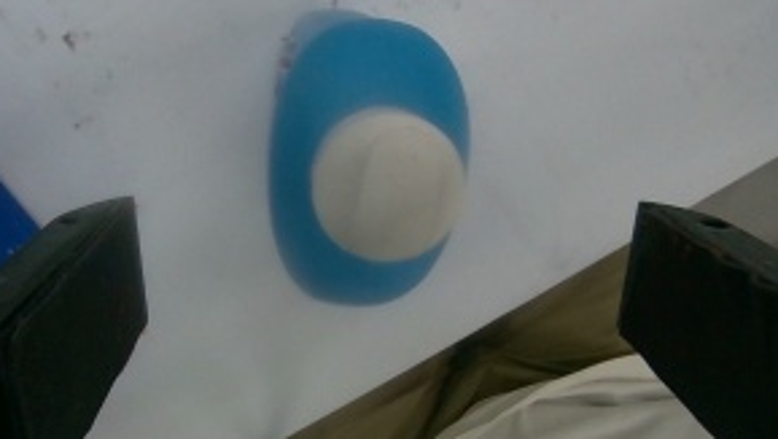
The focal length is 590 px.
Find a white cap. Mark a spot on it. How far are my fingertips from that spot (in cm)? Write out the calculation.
Where the fingertips would meet: at (373, 228), depth ≈ 11.4 cm
White cap: at (372, 176), depth ≈ 11.6 cm
Ahead = object depth − fingertip depth = 11.6 − 11.4 = 0.2 cm
Right of the fingertips ≈ 0.0 cm
Down from the fingertips ≈ -1.0 cm
Distance = √(ahead² + right² + down²) = √(0.2² + 0.0² + (-1.0)²) = 1.0 cm
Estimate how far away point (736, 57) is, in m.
0.323
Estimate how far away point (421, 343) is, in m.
0.355
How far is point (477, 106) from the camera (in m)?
0.316
